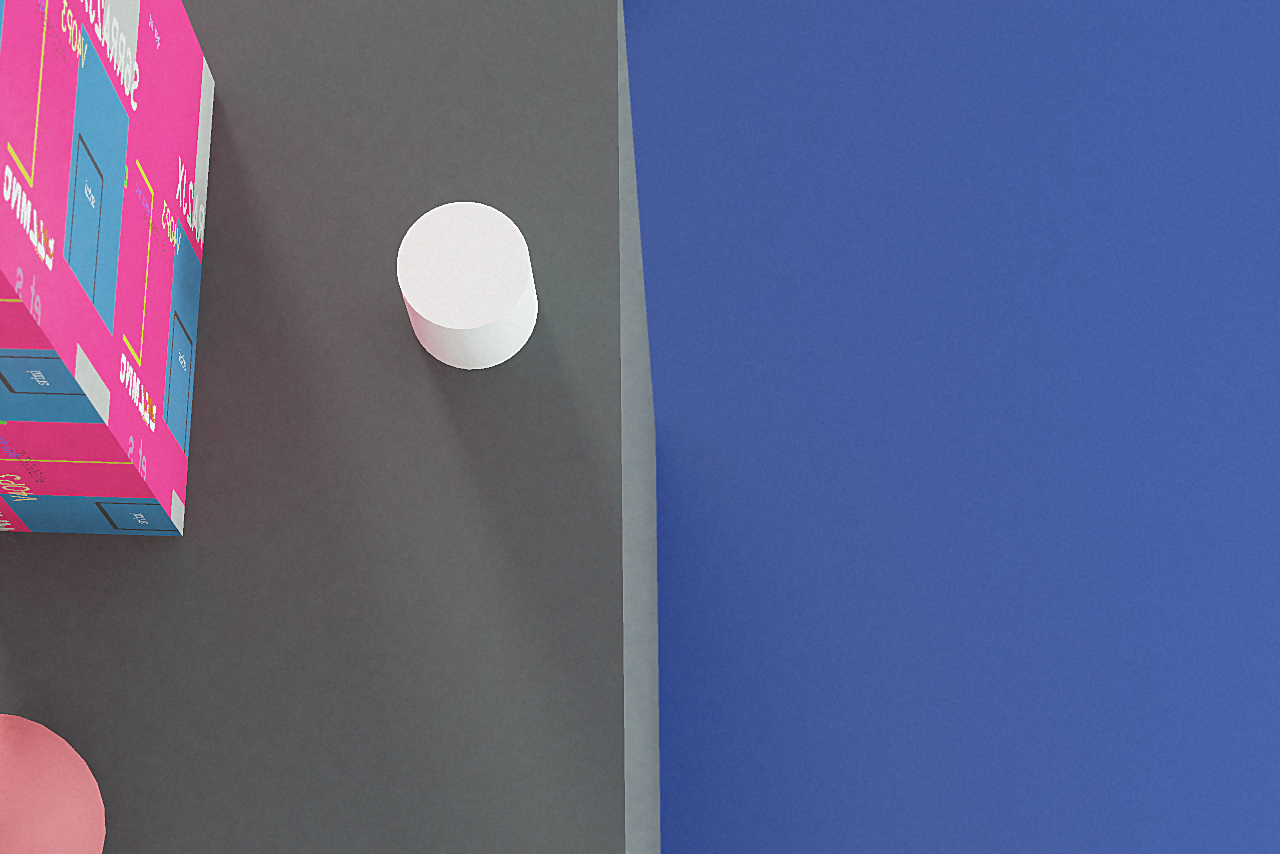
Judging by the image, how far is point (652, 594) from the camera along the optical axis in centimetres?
94.4

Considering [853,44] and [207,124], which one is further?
[853,44]

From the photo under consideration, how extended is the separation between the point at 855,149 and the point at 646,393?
0.619ft

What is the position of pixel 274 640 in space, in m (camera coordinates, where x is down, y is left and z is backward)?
(0.039, 0.066, -0.631)

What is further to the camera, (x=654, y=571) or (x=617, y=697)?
(x=654, y=571)

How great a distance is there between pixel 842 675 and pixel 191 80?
1.436 ft

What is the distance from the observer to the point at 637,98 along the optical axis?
106.8cm

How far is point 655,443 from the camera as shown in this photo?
40.90 inches

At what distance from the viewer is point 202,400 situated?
0.64m

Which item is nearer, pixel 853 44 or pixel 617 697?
pixel 617 697

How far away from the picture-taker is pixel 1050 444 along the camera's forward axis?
1038 millimetres

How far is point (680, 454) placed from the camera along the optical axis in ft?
3.41

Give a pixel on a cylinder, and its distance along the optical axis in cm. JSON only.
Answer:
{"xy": [468, 285], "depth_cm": 61.9}

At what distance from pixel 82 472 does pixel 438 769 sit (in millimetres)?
86

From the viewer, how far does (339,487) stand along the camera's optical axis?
0.64 m

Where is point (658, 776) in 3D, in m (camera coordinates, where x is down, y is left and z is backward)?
(0.100, -0.005, -0.996)

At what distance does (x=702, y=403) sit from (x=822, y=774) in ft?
0.38

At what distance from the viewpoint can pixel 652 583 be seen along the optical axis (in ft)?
3.11
